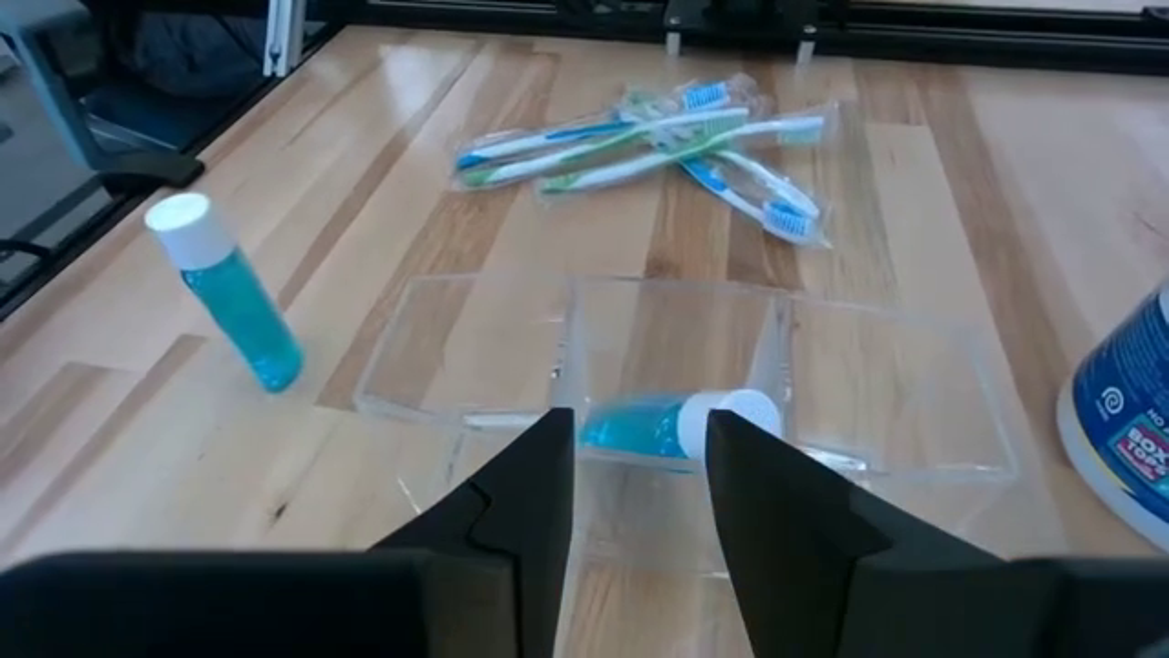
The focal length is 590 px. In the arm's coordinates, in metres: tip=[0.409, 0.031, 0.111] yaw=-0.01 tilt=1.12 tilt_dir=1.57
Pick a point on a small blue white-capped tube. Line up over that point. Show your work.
Small blue white-capped tube: pixel (667, 430)
Spot straight below the gripper: (622, 640)
Error right in the picture ≈ 0.010 m
Error up in the picture ≈ 0.024 m
Picture right, in the arm's axes = (cos(yaw), sin(yaw)) = (cos(-0.01), sin(-0.01)) = (1.000, -0.010)
Picture up, in the arm's axes = (-sin(yaw), cos(yaw)) = (0.010, 1.000)
Move = error right · picture right + error up · picture up = 0.010 · (1.000, -0.010) + 0.024 · (0.010, 1.000) = (0.010, 0.024) m
Target = tip + move = (0.409, 0.031) + (0.010, 0.024) = (0.419, 0.055) m
Distance to move = √(0.010² + 0.024²) = 0.026 m
Lined up already (within 0.02 m)? 0.026 ≥ 0.02, so no
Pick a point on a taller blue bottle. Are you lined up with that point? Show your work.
Taller blue bottle: pixel (227, 295)
Spot straight below the gripper: (622, 640)
Error right in the picture ≈ -0.154 m
Error up in the picture ≈ 0.109 m
Picture right, in the arm's axes = (cos(yaw), sin(yaw)) = (cos(-0.01), sin(-0.01)) = (1.000, -0.010)
Picture up, in the arm's axes = (-sin(yaw), cos(yaw)) = (0.010, 1.000)
Move = error right · picture right + error up · picture up = -0.154 · (1.000, -0.010) + 0.109 · (0.010, 1.000) = (-0.153, 0.111) m
Target = tip + move = (0.409, 0.031) + (-0.153, 0.111) = (0.256, 0.142) m
Distance to move = √((-0.153)² + 0.111²) = 0.189 m
Lined up (within 0.02 m)? 0.189 ≥ 0.02, so no
